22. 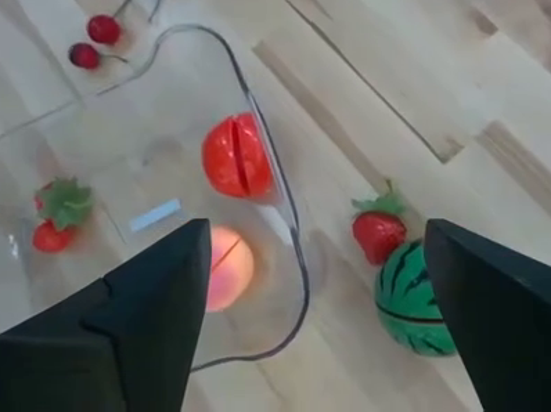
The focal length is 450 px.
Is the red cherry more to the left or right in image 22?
left
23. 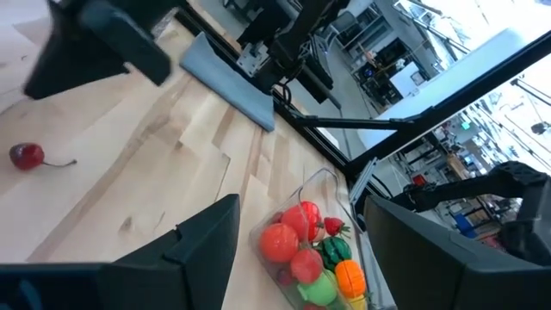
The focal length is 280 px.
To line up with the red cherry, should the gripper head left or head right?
left
